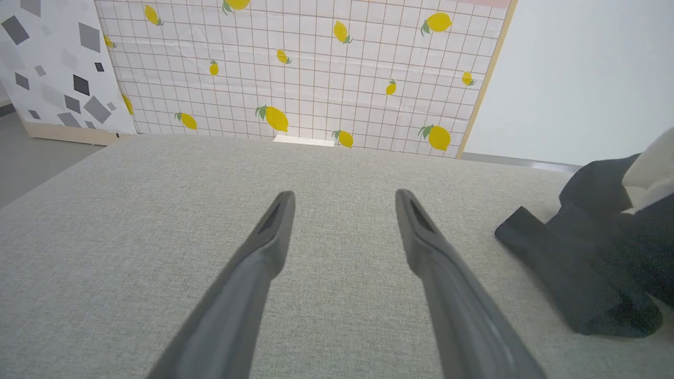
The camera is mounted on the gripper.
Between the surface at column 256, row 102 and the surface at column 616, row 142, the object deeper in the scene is the surface at column 616, row 142.
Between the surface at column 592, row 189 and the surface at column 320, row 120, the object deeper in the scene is the surface at column 320, row 120.
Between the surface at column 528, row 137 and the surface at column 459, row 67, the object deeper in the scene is the surface at column 528, row 137.
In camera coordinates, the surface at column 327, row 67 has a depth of 81.9 centimetres.
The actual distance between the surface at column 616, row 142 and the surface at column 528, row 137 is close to 39.2 centimetres.
